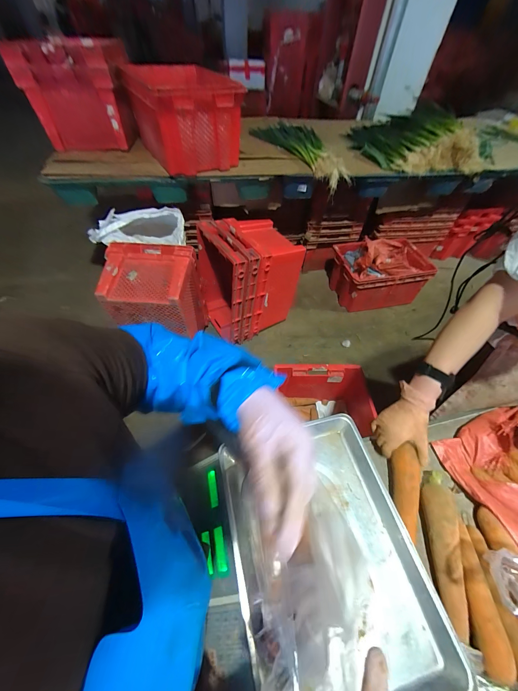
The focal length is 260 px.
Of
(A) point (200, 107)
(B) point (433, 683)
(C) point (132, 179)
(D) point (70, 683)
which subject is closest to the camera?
(D) point (70, 683)

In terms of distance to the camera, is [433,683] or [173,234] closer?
[433,683]

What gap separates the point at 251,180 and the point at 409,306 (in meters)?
1.53

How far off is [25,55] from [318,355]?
2.13 m

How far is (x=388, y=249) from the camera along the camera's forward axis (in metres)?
2.12

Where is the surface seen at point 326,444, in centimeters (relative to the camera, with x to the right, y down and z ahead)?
(11.9, 17.6, 46.5)

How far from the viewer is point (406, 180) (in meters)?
1.59

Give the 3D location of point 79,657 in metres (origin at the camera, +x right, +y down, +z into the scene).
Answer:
(-0.107, 0.187, 0.157)

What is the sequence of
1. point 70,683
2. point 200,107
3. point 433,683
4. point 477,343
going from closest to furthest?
point 70,683
point 433,683
point 477,343
point 200,107

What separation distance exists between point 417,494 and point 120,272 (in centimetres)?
140.3

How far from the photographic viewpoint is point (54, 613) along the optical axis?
15.1 centimetres

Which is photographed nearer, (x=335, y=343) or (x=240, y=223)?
(x=240, y=223)

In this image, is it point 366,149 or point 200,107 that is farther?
point 366,149

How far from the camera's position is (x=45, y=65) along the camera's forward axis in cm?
125.9

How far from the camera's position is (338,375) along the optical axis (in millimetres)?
1278

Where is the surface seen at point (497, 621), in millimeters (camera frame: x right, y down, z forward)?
(360, 416, 394)

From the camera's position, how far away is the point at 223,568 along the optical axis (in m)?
0.39

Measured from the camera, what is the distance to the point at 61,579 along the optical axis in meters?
0.16

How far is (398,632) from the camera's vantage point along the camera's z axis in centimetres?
32.9

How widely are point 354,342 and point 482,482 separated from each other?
1344 millimetres

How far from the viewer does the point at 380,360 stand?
169.3 cm

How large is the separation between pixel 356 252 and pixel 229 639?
2.19 meters

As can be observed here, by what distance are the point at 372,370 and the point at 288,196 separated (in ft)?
3.96
